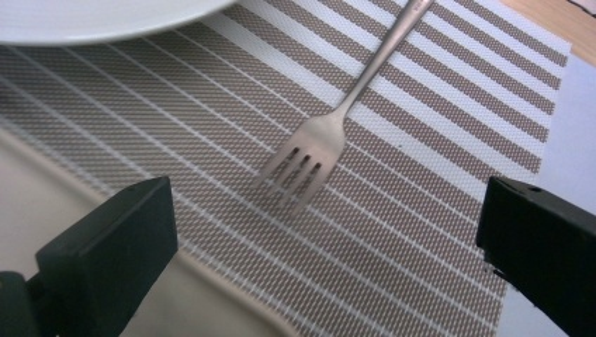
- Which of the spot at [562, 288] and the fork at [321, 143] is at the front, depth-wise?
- The spot at [562, 288]
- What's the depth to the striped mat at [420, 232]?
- 13.5 cm
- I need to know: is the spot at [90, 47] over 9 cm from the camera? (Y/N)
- Y
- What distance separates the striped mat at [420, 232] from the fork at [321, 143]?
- 5.9 cm
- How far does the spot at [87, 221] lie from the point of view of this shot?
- 6.3 cm
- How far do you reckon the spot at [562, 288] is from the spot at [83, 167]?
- 14.8 cm
